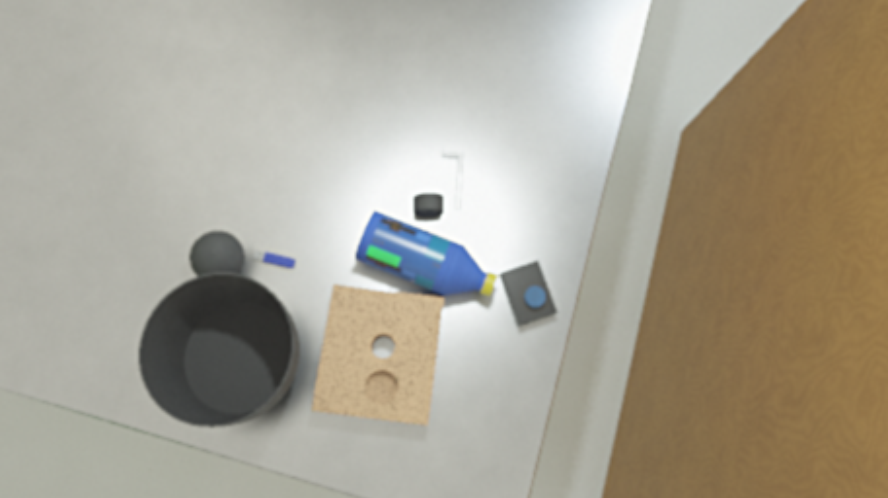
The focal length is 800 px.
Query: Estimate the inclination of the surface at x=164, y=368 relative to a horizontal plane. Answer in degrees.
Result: 84
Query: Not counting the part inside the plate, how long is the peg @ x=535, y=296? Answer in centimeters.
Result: 1.2
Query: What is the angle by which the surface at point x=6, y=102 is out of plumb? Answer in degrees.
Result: 90
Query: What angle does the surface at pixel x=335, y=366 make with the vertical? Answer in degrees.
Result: 90
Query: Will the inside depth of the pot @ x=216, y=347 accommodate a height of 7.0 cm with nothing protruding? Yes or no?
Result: Yes
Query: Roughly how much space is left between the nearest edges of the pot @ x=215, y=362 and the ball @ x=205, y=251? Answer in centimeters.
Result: 1.4
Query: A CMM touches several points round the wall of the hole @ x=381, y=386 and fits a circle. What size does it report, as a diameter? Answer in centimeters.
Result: 4.0
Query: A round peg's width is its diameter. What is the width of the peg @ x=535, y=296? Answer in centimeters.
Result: 2.6
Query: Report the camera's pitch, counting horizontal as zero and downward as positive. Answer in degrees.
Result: 78
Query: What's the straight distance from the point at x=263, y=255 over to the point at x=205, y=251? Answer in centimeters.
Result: 8.5
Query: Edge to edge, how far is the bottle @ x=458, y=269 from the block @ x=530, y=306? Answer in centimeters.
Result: 0.9
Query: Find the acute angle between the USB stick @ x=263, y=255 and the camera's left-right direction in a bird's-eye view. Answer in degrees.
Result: 13
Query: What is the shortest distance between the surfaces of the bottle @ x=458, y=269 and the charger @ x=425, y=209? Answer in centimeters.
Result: 1.7
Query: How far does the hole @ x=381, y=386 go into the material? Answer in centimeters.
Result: 1.3
